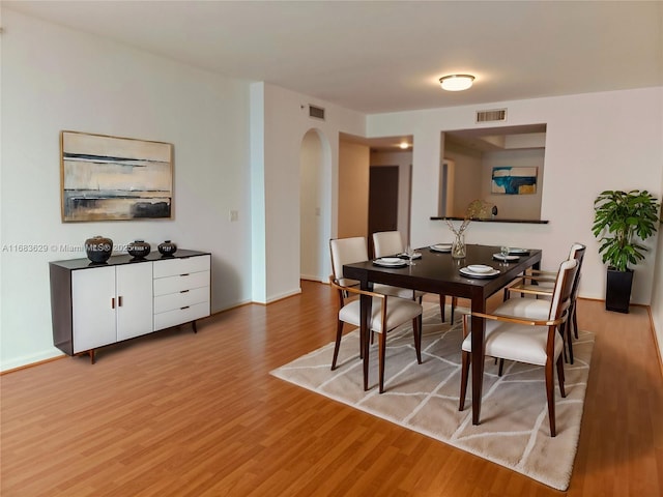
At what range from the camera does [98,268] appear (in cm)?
324

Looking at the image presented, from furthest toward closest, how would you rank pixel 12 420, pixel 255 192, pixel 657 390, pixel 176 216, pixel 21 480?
pixel 255 192
pixel 176 216
pixel 657 390
pixel 12 420
pixel 21 480

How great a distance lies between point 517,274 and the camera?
3.24 m

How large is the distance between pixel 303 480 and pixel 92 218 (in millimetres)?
2763

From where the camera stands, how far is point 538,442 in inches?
89.9

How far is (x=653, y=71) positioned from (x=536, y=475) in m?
4.35

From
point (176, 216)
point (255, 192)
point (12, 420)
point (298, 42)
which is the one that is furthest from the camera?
point (255, 192)

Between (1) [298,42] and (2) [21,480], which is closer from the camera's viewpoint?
(2) [21,480]

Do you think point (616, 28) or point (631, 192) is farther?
point (631, 192)

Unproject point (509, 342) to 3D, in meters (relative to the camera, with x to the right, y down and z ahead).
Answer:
(1.04, 0.55, 2.49)

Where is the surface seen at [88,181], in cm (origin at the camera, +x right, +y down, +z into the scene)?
(-200, -55, 350)

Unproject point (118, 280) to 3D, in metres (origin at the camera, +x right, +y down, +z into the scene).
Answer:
(-1.69, 0.25, 3.37)

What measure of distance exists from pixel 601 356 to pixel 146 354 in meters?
3.75

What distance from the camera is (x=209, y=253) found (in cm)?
435

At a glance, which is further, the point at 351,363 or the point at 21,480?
the point at 351,363

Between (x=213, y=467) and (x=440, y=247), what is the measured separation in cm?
282

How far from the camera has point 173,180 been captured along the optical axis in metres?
4.20

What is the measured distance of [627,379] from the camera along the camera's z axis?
3092 millimetres

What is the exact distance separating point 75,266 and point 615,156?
5838 mm

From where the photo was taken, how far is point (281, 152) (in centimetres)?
523

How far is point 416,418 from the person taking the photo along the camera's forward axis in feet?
8.23

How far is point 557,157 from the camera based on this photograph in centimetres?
549

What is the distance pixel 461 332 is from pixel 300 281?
3102 millimetres
